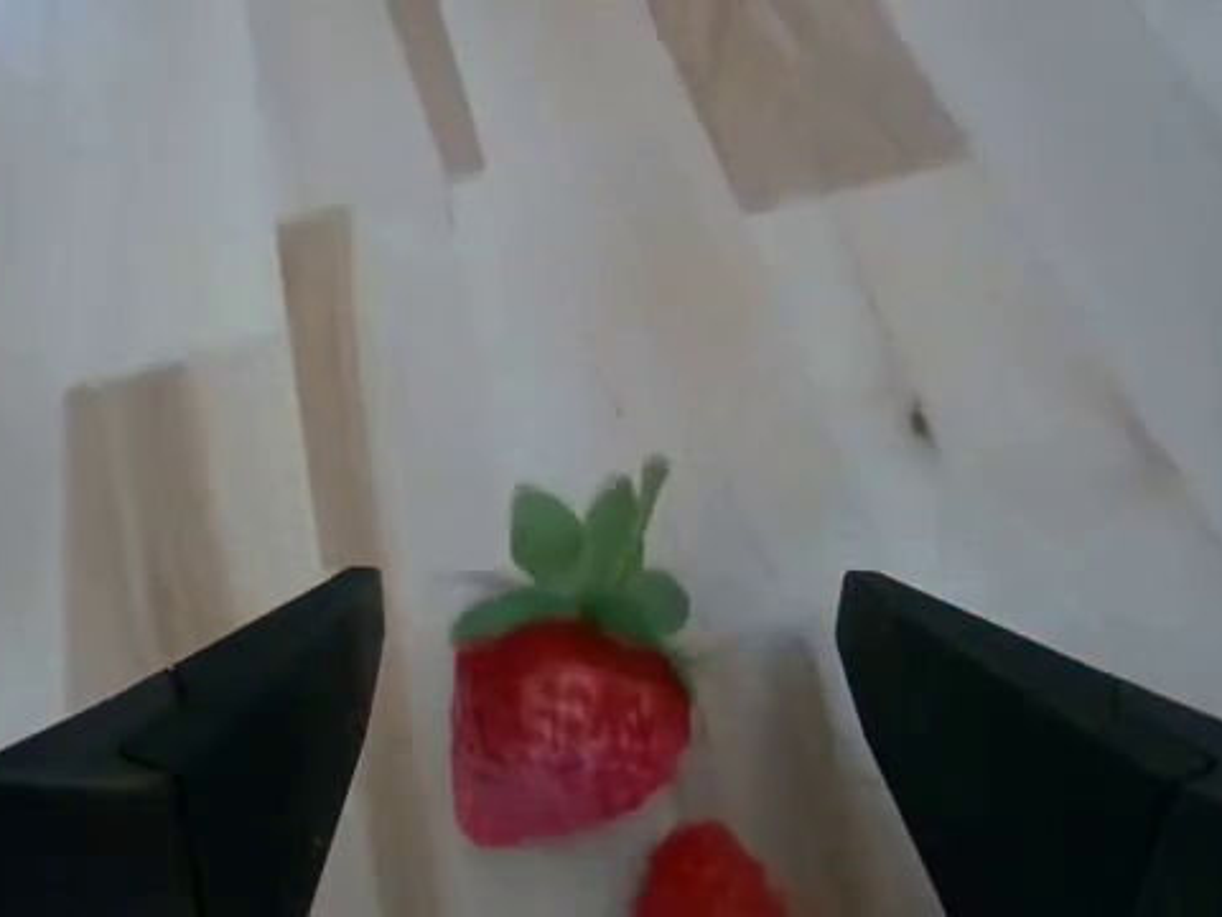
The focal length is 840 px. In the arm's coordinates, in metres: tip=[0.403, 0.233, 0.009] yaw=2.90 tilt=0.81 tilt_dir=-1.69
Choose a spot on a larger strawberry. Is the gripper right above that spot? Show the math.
Larger strawberry: at (574, 722)
Going straight down, the gripper lands at: (621, 605)
Offset right in the image ≈ -0.005 m
Offset up in the image ≈ -0.016 m
Image right, in the arm's axes = (cos(yaw), sin(yaw)) = (cos(2.90), sin(2.90)) = (-0.971, 0.239)
Image up, in the arm's axes = (-sin(yaw), cos(yaw)) = (-0.239, -0.971)
Move = offset right * image right + offset up * image up = -0.005 * (-0.971, 0.239) + (-0.016) * (-0.239, -0.971) = (0.009, 0.014) m
Target = tip + move = (0.403, 0.233) + (0.009, 0.014) = (0.412, 0.247) m
Length of the move = sqrt(0.009^2 + 0.014^2) = 0.017 m
Lined up (within 0.02 m)? 0.017 < 0.02, so yes
